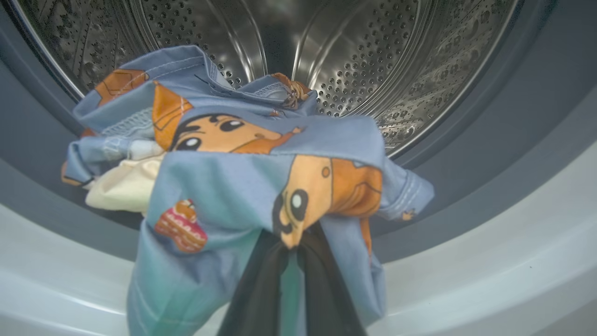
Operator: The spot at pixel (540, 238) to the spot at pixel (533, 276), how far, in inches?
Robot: 1.1
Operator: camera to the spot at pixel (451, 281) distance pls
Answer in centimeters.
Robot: 15.1
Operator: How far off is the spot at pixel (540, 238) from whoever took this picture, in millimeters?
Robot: 131
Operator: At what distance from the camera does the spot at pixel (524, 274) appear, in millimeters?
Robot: 139
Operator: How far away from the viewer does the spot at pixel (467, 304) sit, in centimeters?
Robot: 15.2
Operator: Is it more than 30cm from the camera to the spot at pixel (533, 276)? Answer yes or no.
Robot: no
